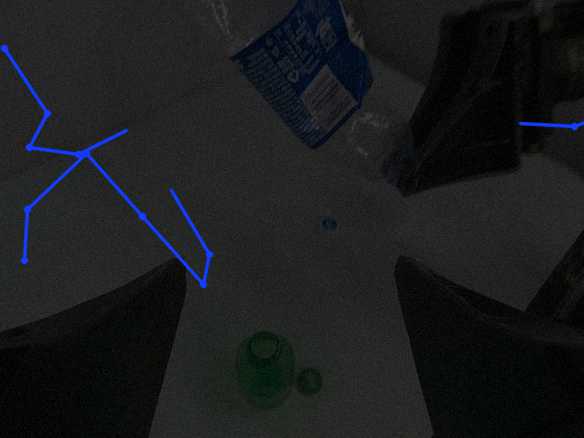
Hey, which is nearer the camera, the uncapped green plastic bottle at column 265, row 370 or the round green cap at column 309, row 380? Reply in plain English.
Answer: Looking at the uncapped green plastic bottle at column 265, row 370 and the round green cap at column 309, row 380, what sits nearer the lens is the uncapped green plastic bottle.
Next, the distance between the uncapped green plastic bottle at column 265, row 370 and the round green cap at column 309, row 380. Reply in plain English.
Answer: Between the uncapped green plastic bottle at column 265, row 370 and the round green cap at column 309, row 380, the distance is 13.9 cm.
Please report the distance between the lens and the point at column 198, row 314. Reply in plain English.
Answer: The z-distance from the camera to the point at column 198, row 314 is 47.3 cm.
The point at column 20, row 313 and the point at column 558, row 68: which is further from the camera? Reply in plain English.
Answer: Comparing the point at column 558, row 68 and the point at column 20, row 313, the more distant object is the point at column 20, row 313.
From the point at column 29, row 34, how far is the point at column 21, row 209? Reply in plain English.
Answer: The distance separating the point at column 29, row 34 and the point at column 21, row 209 is roughly 25.7 cm.
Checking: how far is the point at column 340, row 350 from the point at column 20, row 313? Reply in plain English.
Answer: The straight-line distance between the point at column 340, row 350 and the point at column 20, row 313 is 42.0 cm.
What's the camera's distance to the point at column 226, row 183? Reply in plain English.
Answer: The point at column 226, row 183 has a depth from the camera of 60.7 cm.
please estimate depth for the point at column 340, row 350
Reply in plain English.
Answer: From the viewpoint of this photo, the point at column 340, row 350 is 45.5 cm away.
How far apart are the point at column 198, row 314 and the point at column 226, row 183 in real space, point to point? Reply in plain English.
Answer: The estimated distance from the point at column 226, row 183 to the point at column 198, row 314 is 23.1 cm.
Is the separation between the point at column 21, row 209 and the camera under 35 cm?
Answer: no
